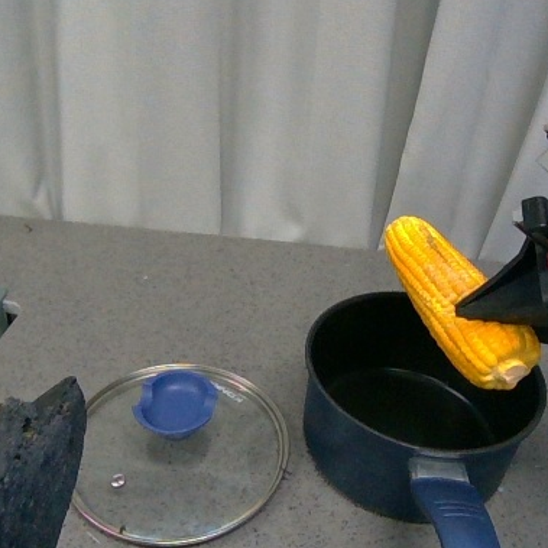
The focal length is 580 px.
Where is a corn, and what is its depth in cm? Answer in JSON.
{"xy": [492, 353], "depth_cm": 33.4}
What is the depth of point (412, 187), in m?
0.652
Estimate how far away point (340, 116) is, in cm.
61.9
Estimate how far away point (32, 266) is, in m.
0.645
